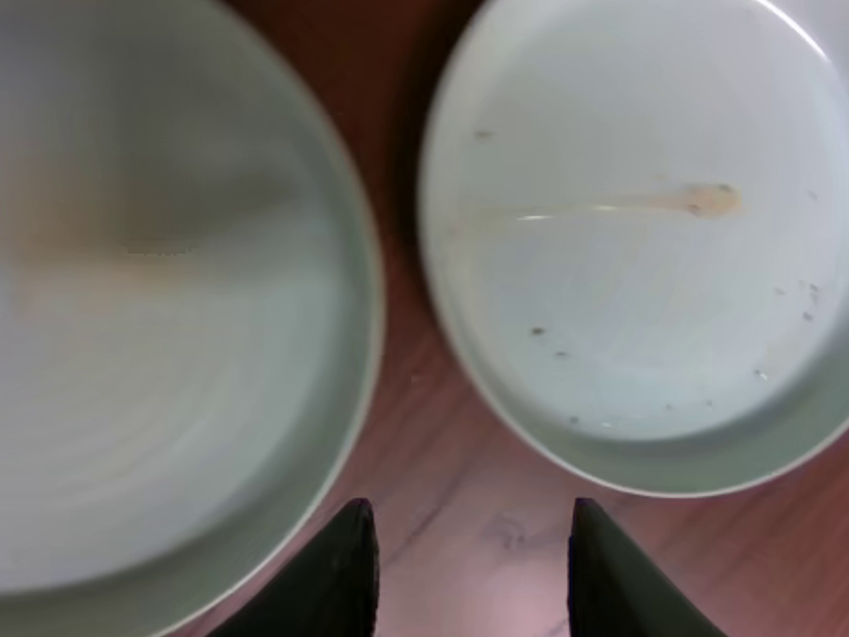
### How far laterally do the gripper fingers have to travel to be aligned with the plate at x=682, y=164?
right by 7.4 centimeters

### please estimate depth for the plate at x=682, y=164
20.9 centimeters

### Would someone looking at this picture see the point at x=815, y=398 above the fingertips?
yes

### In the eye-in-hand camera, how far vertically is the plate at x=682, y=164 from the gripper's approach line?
up by 3.6 centimeters

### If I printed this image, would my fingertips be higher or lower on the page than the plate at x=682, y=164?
lower

